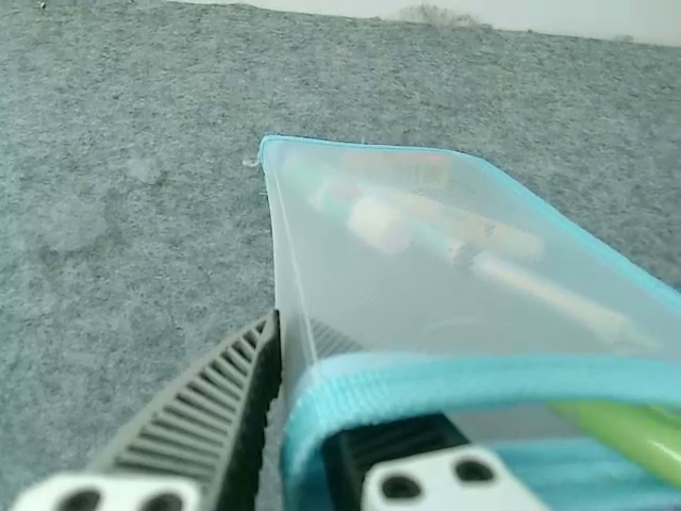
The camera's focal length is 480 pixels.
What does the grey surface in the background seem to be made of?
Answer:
Felt-like fabric or carpet
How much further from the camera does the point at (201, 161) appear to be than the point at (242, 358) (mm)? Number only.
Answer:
135
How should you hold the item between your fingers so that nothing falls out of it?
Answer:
Grip firmly and keep it level
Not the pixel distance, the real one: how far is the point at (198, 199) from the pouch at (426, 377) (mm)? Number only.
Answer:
172
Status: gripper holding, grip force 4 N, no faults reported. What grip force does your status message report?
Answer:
The reported grip force is 4 N.
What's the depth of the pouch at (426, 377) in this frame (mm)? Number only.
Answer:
98
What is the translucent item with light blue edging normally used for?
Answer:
It is normally used to store and carry small items such as pens.
